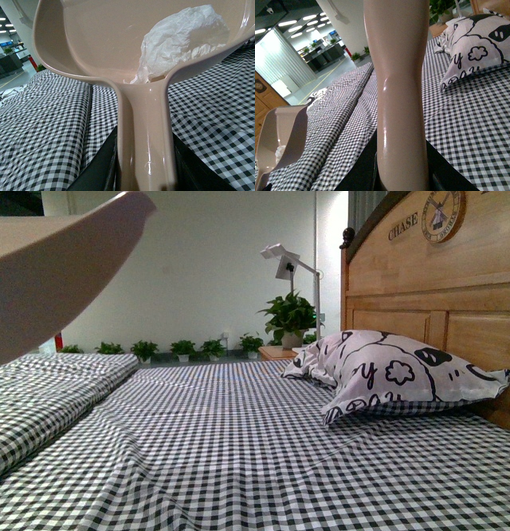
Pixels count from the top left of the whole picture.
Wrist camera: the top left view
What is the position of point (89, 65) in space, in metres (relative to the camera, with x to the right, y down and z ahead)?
(-0.047, -0.040, 0.198)

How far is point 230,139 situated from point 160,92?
1.168ft

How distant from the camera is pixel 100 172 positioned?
0.065m

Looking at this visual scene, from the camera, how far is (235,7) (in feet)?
0.456

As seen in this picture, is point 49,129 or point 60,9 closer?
point 60,9

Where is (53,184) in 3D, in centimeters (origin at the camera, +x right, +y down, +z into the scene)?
(-14.7, 17.4, 31.5)

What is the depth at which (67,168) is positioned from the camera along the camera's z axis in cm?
35.2

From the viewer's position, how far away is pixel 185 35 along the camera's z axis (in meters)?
0.120

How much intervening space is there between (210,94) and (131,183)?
52.5cm

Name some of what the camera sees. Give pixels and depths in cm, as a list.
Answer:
- dustpan handle (145,131): 8.9 cm
- beige dustpan (99,36): 20.4 cm

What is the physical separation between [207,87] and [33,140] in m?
0.593

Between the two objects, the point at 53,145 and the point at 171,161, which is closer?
the point at 171,161

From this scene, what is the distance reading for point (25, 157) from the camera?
0.396 m

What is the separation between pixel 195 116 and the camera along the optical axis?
45.6 centimetres

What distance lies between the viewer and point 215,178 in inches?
2.49

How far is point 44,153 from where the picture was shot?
397mm

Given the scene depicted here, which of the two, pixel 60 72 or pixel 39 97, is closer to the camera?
pixel 60 72

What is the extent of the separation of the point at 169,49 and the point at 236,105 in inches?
16.43
